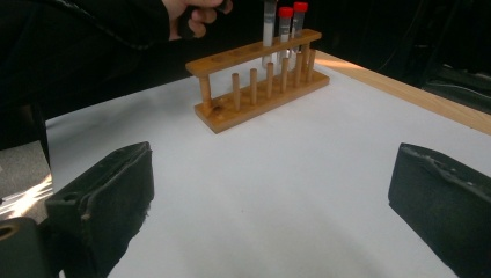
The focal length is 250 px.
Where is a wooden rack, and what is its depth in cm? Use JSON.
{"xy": [224, 111], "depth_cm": 38.2}
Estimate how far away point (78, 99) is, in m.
0.440
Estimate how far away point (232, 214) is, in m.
0.258
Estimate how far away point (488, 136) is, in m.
0.333
